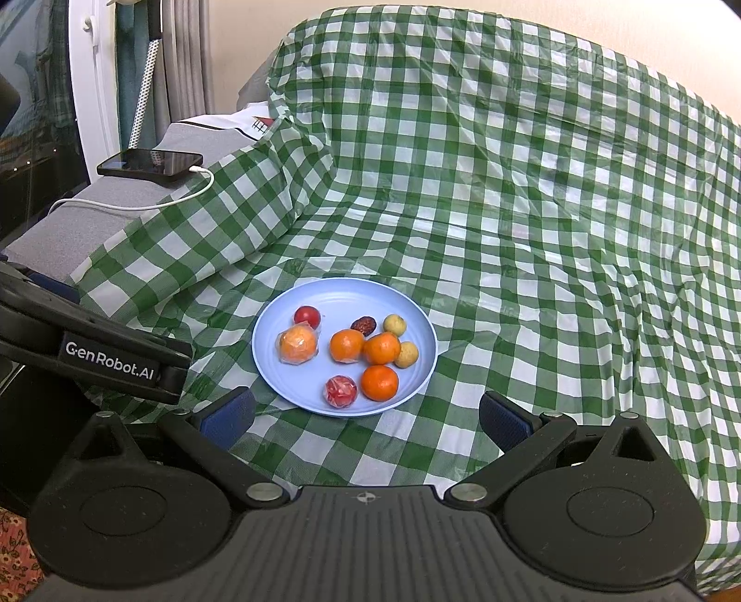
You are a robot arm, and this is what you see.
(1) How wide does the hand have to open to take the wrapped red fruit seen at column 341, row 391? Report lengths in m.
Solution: 0.031 m, roughly.
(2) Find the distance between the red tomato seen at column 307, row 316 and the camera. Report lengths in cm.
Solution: The red tomato seen at column 307, row 316 sits about 38.7 cm away.
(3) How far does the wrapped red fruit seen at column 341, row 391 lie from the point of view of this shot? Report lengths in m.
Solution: Somewhere near 0.315 m.
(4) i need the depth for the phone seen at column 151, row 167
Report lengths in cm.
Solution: Its depth is about 36.1 cm.
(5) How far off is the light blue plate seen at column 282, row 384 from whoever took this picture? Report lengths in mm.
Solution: The light blue plate seen at column 282, row 384 sits about 339 mm away.
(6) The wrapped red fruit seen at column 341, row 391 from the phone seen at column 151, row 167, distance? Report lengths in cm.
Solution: I'd say 37.2 cm.
